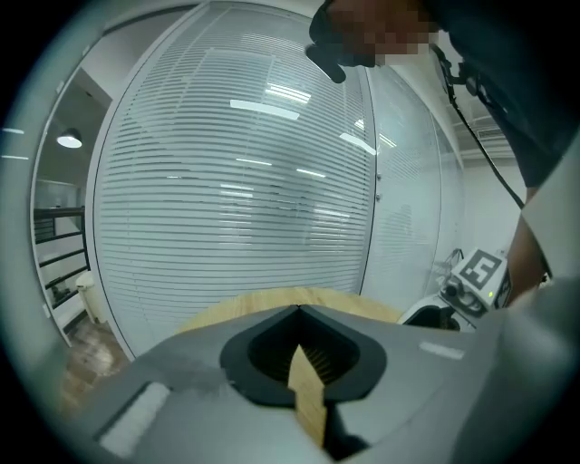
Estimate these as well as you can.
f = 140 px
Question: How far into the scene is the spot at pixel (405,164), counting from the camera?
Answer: 62.1 centimetres

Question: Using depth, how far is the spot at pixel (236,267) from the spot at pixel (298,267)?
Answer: 21.1 centimetres

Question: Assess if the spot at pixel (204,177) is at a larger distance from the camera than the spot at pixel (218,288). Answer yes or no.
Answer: no

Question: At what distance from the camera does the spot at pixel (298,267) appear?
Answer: 47.9 centimetres

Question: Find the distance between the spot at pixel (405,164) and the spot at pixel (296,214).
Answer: 75.8 centimetres

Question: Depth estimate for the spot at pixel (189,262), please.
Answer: 36.0 centimetres

